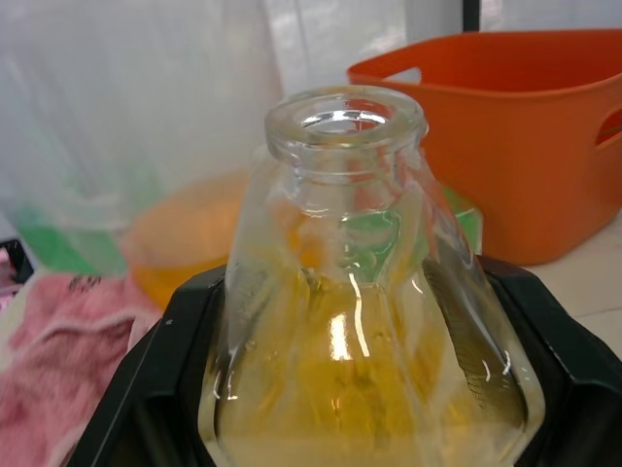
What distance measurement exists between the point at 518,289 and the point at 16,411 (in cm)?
31.9

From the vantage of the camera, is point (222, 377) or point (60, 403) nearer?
point (222, 377)

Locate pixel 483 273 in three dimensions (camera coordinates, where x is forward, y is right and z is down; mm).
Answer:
(73, 33, 8)

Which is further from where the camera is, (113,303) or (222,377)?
(113,303)

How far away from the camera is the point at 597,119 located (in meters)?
0.24

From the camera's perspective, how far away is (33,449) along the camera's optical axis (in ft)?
0.78

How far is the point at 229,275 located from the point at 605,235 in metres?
0.38

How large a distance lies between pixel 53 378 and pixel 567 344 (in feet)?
1.01

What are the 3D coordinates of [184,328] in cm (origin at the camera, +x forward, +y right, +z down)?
(6.5, -2.2, 1.6)

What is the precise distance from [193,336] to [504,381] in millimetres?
51

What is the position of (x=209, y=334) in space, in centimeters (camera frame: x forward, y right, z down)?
(6.6, -1.8, 1.8)

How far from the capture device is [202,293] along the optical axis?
72mm

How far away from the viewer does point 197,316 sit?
0.07m

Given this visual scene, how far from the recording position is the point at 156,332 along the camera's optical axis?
64 millimetres

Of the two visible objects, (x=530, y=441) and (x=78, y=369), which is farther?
(x=78, y=369)

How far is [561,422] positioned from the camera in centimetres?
5.9

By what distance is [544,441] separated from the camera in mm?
60

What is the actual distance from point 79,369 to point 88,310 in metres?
0.04

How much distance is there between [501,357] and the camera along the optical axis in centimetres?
6.2

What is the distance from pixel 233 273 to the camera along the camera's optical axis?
0.08 meters
